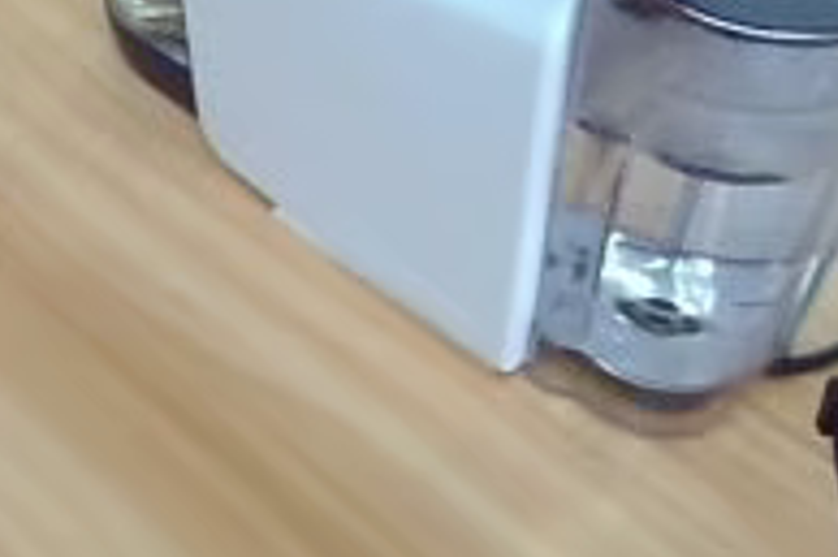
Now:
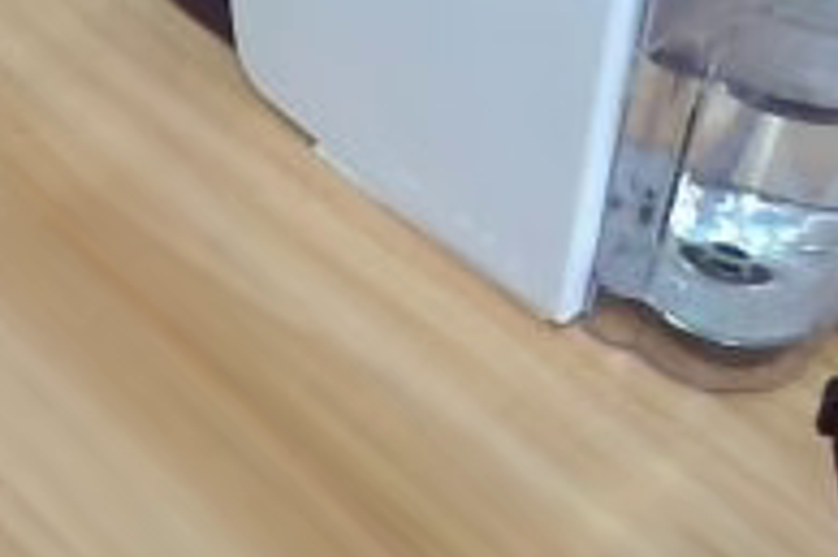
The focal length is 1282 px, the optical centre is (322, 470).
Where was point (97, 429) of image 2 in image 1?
[70, 476]
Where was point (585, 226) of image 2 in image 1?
[525, 282]
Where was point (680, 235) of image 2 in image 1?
[612, 290]
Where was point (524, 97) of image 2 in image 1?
[466, 165]
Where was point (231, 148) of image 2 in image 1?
[194, 212]
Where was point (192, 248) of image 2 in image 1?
[158, 305]
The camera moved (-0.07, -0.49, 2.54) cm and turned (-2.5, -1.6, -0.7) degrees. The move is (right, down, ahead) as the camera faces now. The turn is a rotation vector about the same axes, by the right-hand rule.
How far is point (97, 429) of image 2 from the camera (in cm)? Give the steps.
Match in image 1: (70, 476)
Lens distortion: small
With the camera's turn undone = (70, 476) rotated by (2.5, 1.6, 0.7) degrees = (107, 417)
Parallax in y = 417 - 429 = -12 px
Pixels from centre = 417 - 470 = -53 px
Depth = (focal length * move down - pixels from centre * move ahead) / parallax = (1282 * (-0.49) - (-53) * 2.54) / (-12) = (-628.18 - (-134.62)) / (-12) = -493.56 / (-12) = 41.1 cm
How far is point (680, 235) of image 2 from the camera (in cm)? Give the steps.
Match in image 1: (612, 290)
Lens distortion: small
With the camera's turn undone = (612, 290) rotated by (2.5, 1.6, 0.7) degrees = (655, 235)
Parallax in x = 655 - 680 = -25 px
Pixels from centre = 655 - 322 = 333 px
Depth = (focal length * move right - pixels from centre * move ahead) / parallax = (1282 * (-0.07) - 333 * 2.54) / (-25) = (-89.74 - 845.82) / (-25) = -935.56 / (-25) = 37.4 cm
